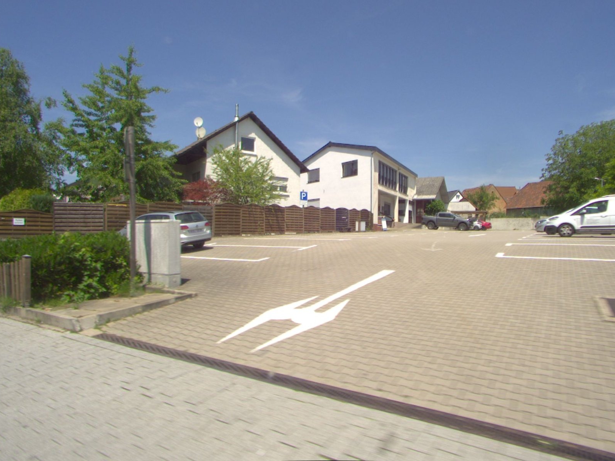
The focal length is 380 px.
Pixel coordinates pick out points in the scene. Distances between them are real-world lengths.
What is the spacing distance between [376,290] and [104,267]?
5.43 meters

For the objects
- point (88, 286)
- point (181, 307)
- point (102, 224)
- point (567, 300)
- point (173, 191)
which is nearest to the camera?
point (567, 300)

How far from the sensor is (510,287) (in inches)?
254

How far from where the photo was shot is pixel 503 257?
9159 mm

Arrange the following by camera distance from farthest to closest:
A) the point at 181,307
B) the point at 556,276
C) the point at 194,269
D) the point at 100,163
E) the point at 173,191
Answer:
the point at 173,191
the point at 100,163
the point at 194,269
the point at 556,276
the point at 181,307

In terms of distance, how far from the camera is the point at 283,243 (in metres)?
14.7

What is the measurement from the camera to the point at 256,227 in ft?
75.3

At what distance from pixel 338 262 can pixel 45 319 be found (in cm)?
626

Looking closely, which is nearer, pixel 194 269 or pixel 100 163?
pixel 194 269

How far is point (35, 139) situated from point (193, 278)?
1895 cm

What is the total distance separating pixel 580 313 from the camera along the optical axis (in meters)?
4.83

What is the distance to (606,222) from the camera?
48.7 feet

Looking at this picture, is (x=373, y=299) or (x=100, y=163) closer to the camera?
(x=373, y=299)

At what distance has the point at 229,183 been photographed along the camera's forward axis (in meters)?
21.5

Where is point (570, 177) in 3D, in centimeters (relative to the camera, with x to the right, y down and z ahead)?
(3902, -755, 5401)

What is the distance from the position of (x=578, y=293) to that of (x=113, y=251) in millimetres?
8582

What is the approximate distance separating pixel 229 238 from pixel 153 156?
11162 millimetres

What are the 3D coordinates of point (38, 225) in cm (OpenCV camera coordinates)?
(-1078, -19, 1577)

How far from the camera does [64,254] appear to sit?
23.6 ft

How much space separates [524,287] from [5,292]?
9.31 metres

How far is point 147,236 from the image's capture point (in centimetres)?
838

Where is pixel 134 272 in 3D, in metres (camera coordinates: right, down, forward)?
(-3.38, 0.80, 7.60)

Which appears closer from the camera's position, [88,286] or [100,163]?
[88,286]
